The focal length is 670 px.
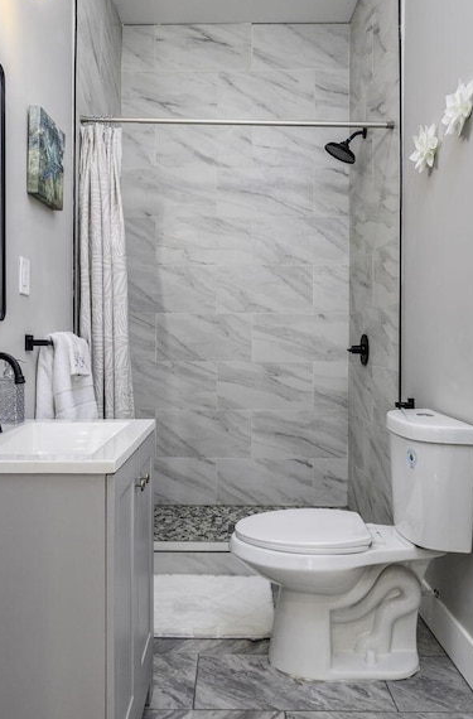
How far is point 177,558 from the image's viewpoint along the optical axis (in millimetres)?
2793

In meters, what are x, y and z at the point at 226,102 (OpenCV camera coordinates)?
(-0.06, -1.41, 3.68)

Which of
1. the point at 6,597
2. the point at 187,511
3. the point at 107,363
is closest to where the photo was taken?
the point at 6,597

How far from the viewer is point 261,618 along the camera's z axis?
2.37m

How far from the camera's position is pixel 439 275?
7.32ft

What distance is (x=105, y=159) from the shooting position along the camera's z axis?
9.12 feet

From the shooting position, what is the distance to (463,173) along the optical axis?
6.55ft

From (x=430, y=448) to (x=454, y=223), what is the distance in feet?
2.28

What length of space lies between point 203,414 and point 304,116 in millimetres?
1734

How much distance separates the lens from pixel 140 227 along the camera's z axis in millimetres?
3675

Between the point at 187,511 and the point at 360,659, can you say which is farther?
the point at 187,511

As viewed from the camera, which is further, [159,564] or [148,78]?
[148,78]

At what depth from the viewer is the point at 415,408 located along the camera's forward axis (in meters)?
2.48

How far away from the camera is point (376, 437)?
9.91ft

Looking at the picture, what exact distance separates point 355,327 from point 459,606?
5.72ft

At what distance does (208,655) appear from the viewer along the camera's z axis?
2.11 m

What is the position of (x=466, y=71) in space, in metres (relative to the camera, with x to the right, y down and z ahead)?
(0.67, -0.84, 1.97)

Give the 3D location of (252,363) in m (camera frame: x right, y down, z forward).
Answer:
(0.09, 0.02, 3.70)

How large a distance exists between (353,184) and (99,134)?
1.43 m

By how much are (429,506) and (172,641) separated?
942 millimetres

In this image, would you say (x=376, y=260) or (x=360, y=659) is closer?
(x=360, y=659)

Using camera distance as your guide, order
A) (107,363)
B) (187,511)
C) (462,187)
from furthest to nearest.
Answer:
(187,511)
(107,363)
(462,187)

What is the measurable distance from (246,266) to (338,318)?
577 mm
